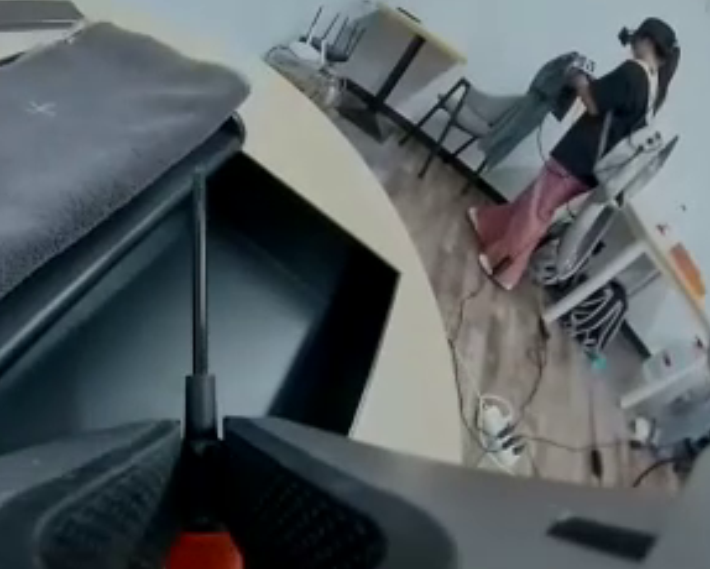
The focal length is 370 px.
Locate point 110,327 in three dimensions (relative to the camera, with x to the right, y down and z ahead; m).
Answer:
(-0.115, 0.025, 0.154)

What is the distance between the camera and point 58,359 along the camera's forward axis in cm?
13.0

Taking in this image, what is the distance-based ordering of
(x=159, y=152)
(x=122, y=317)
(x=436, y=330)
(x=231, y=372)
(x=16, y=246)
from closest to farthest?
(x=16, y=246) < (x=159, y=152) < (x=122, y=317) < (x=231, y=372) < (x=436, y=330)

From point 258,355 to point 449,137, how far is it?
260.2 cm

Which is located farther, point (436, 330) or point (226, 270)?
point (436, 330)

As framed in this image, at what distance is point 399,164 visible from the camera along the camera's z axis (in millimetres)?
2267

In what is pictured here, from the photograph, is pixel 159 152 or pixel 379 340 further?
pixel 379 340

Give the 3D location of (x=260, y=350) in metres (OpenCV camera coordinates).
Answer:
(-0.051, 0.038, 0.210)

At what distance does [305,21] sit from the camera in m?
1.715

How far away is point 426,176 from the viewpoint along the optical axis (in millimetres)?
2386

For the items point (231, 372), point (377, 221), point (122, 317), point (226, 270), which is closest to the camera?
point (122, 317)

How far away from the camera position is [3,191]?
84 mm

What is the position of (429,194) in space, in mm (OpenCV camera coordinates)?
(448, -516, 2275)

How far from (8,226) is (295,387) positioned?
0.555 ft

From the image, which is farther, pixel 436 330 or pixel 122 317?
pixel 436 330

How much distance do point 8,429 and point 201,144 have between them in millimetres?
164

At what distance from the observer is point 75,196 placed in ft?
0.334

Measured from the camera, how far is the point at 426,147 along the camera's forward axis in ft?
8.355

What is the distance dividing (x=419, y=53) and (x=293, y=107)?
7.532ft

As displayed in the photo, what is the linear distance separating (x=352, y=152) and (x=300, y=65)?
5.105 ft

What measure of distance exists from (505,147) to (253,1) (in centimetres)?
148.9

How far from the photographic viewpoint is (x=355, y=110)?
7.791 ft

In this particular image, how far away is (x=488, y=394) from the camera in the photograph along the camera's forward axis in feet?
5.567
